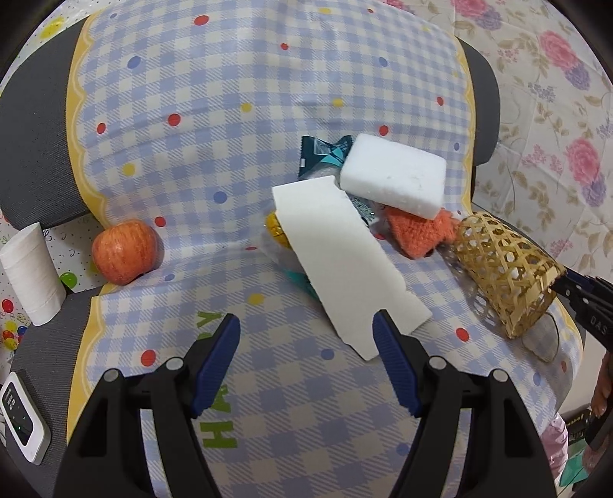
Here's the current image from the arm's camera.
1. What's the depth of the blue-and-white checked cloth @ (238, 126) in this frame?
7.9 in.
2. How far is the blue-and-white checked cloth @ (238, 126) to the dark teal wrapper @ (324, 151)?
4.0 in.
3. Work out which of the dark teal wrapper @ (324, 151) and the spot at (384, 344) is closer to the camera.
The spot at (384, 344).
